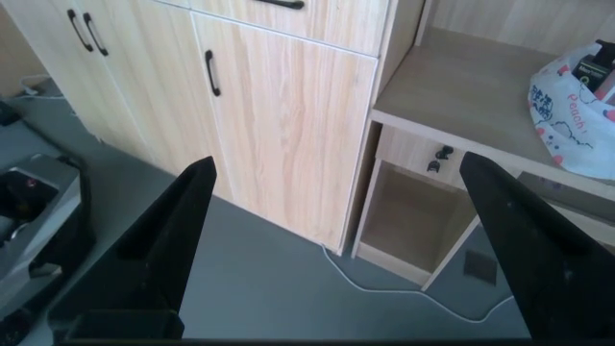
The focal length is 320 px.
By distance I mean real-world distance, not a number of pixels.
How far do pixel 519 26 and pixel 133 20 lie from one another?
95.0 cm

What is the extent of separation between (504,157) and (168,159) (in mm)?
1061

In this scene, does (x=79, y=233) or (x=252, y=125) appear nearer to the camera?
(x=252, y=125)

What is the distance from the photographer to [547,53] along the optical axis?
790mm

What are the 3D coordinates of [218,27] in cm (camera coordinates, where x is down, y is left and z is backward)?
(-32.6, 18.7, -66.7)

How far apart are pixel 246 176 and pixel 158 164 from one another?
0.47 m

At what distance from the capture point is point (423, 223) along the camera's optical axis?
42.83 inches

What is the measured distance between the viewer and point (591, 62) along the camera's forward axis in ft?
1.97

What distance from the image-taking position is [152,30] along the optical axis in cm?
76.4

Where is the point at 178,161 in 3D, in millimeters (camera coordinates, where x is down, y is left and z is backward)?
(-73, 470, -1158)

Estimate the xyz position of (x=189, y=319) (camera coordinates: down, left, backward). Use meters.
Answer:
(0.425, 0.364, -0.989)

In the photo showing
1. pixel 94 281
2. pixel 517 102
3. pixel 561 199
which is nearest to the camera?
pixel 94 281

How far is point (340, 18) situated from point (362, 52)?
68 millimetres

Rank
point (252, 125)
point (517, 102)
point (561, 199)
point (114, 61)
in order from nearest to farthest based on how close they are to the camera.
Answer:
1. point (561, 199)
2. point (517, 102)
3. point (252, 125)
4. point (114, 61)

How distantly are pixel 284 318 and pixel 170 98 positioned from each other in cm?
74.9

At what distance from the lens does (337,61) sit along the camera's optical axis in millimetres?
601

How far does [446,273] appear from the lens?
1100mm

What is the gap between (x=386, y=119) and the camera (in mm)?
634

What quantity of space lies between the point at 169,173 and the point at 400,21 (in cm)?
110.4

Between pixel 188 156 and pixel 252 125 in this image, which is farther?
pixel 188 156

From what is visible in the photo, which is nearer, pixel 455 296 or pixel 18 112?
pixel 455 296

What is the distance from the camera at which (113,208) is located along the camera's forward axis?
1248 millimetres

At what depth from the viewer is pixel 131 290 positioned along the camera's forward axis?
0.07 meters
